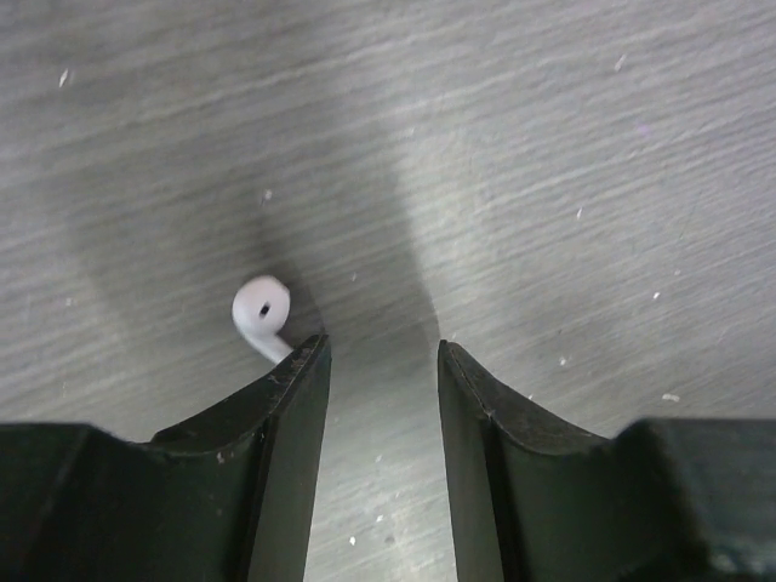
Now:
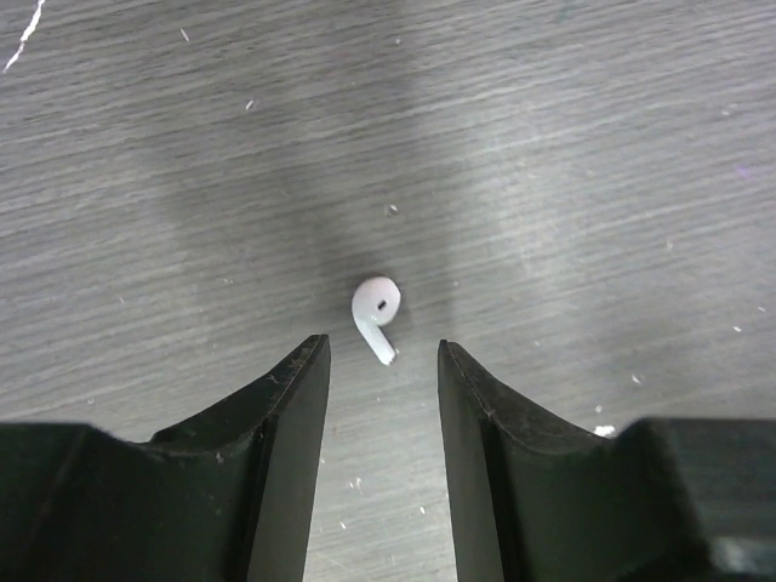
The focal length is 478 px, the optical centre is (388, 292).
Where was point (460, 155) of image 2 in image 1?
[338, 128]
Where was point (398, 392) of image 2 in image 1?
hidden
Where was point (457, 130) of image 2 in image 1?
[331, 98]
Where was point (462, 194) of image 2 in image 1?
[346, 173]
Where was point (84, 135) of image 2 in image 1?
out of view
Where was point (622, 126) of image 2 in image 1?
[514, 85]
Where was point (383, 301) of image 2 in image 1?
[266, 307]
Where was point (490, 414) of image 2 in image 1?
on the gripper
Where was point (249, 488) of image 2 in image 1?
on the gripper
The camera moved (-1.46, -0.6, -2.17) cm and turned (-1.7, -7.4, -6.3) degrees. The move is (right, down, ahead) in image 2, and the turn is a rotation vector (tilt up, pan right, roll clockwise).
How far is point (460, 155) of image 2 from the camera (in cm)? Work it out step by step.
Match in image 1: (338, 128)
Lens distortion: small
With the camera's turn undone = (338, 128) rotated by (1.7, 7.4, 6.3) degrees = (419, 111)
Parallax in y = 111 − 155 = -44 px
Pixels from centre = 111 − 292 = -181 px
Depth = (focal length × move down − pixels from centre × move ahead) ÷ parallax = (478 × (-0.6) − (-181) × (-2.17)) ÷ (-44) = (-286.8 − 392.77) ÷ (-44) = -679.57 ÷ (-44) = 15.4 cm
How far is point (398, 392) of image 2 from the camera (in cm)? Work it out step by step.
Match in image 1: hidden, so can't triangulate
Depth by eye ≈ 18.2 cm
